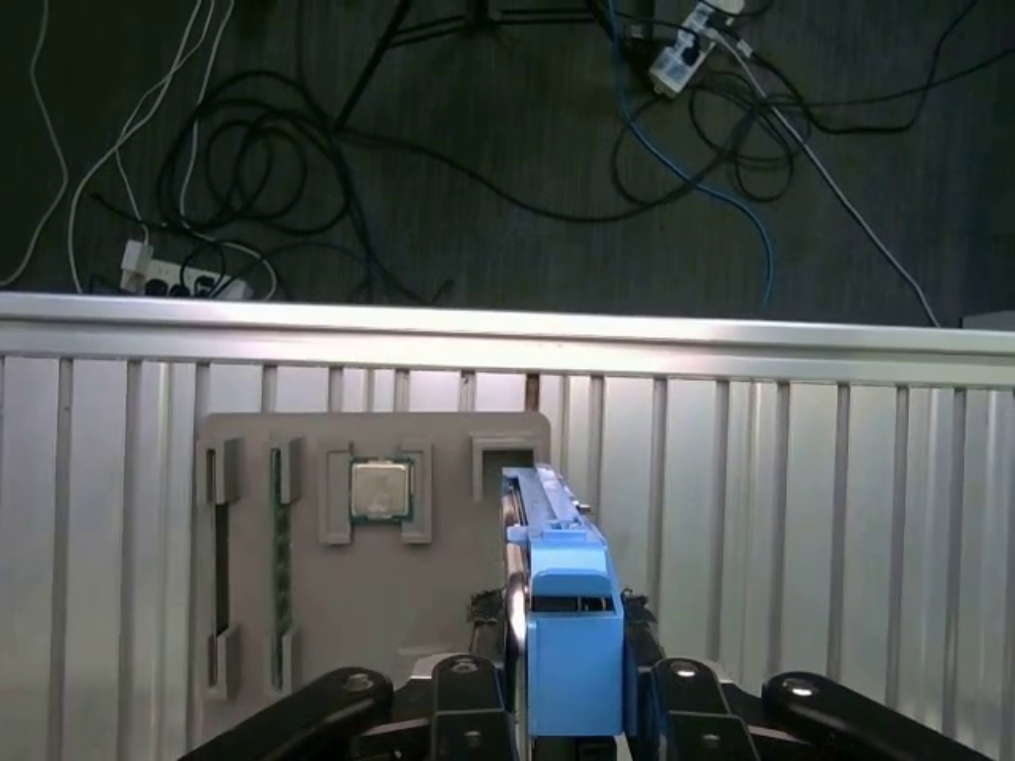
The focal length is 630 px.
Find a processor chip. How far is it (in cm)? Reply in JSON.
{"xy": [378, 490], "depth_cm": 36.0}
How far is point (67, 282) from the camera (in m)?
1.184
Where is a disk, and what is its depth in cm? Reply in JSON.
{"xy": [563, 588], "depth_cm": 13.3}
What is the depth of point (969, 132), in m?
1.260
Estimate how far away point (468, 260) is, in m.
1.207
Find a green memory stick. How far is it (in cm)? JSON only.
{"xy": [281, 555], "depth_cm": 35.5}
